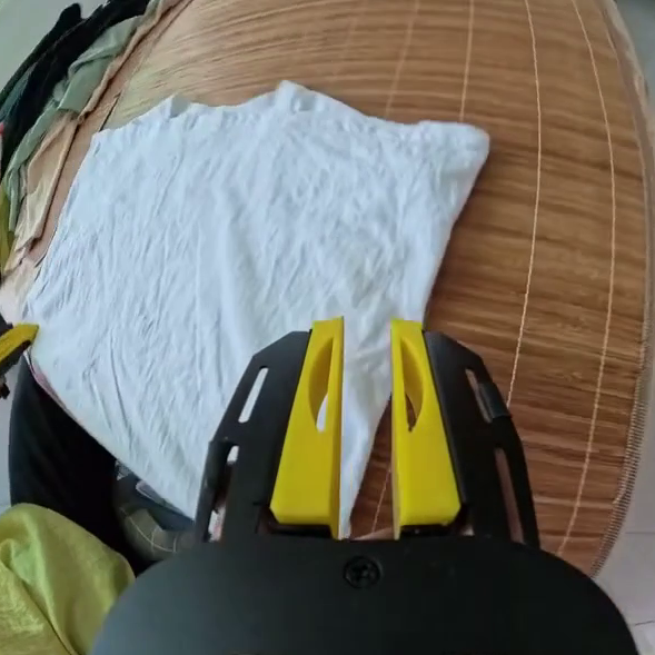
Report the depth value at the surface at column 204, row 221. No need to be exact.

34 centimeters

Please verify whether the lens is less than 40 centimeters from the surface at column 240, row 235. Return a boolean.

True

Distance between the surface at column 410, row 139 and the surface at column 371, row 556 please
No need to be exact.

31 centimeters

